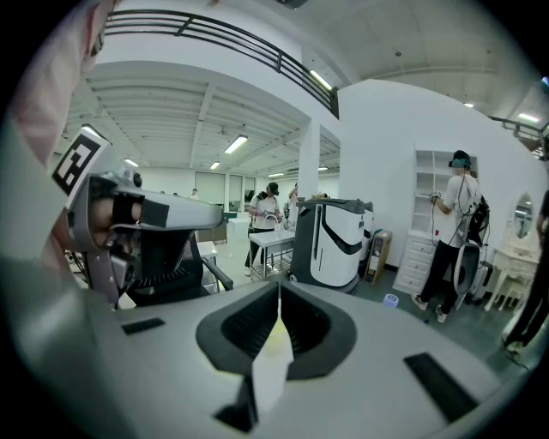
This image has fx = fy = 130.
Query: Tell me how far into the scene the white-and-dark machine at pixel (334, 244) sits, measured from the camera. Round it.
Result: 1.09 m.
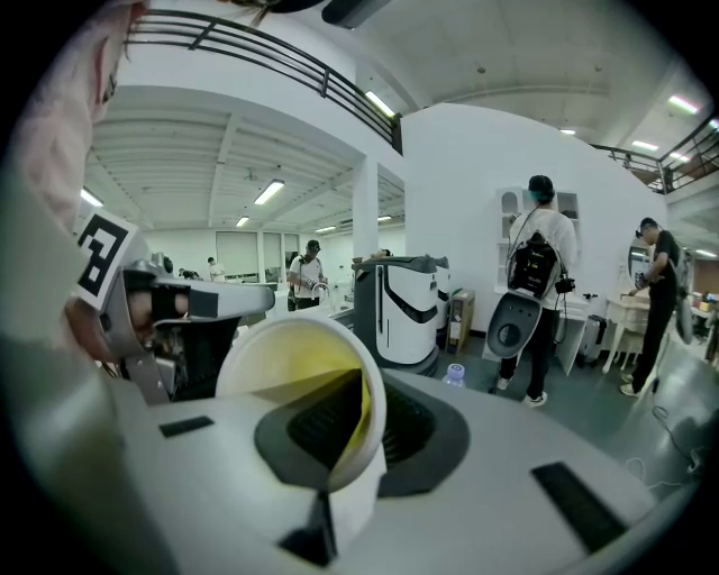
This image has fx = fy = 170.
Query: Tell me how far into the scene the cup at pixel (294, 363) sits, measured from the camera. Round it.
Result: 0.11 m.
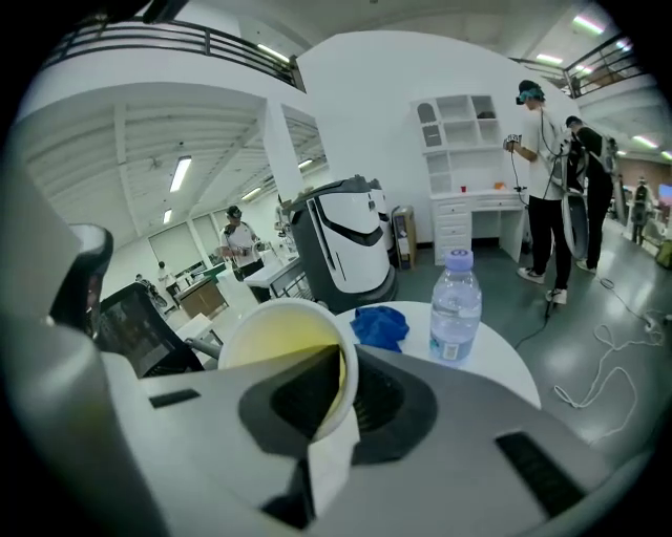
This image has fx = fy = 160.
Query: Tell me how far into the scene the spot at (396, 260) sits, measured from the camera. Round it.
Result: 1.79 m.
